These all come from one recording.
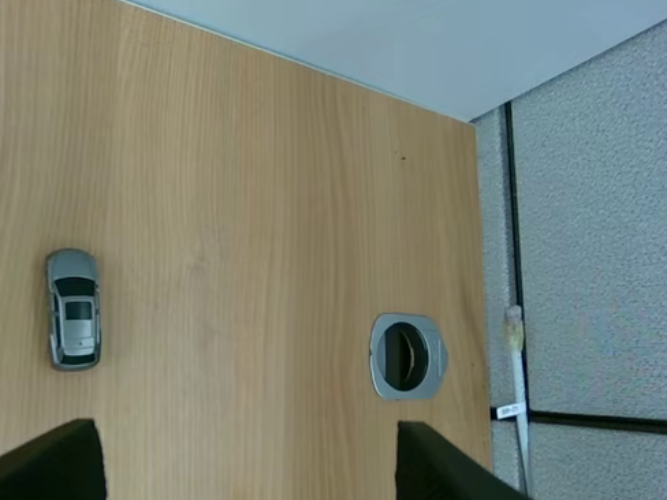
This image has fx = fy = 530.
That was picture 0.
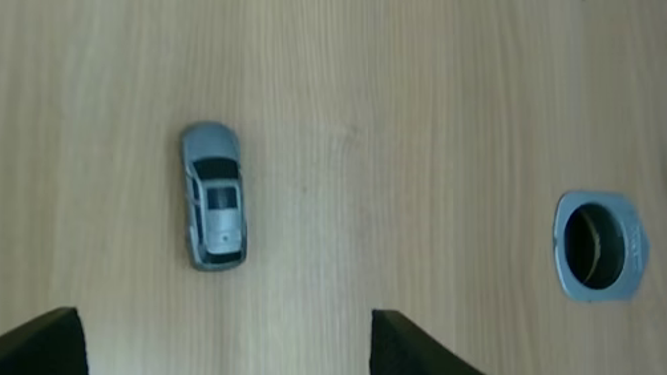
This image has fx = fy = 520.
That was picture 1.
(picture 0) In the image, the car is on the left.
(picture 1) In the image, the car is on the left.
